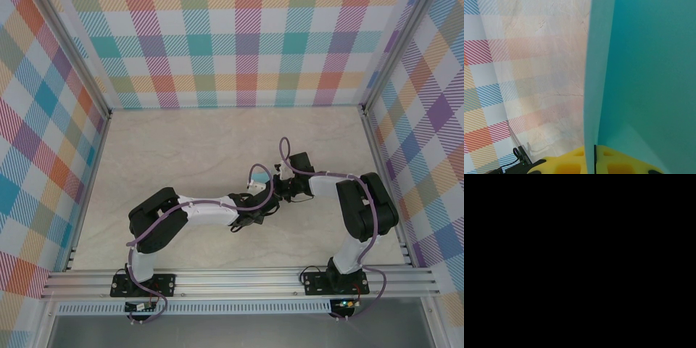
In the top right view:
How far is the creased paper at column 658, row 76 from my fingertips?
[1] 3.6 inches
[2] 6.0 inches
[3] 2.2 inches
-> 3
